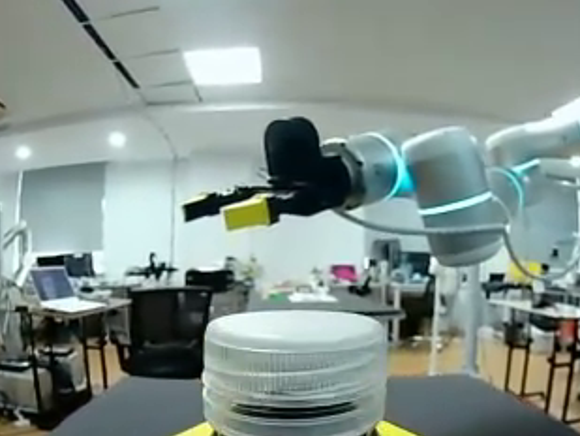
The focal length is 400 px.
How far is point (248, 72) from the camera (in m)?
2.302
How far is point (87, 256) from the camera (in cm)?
334.5
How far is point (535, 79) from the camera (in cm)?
218.1
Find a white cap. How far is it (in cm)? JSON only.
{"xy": [293, 378], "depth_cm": 8.2}
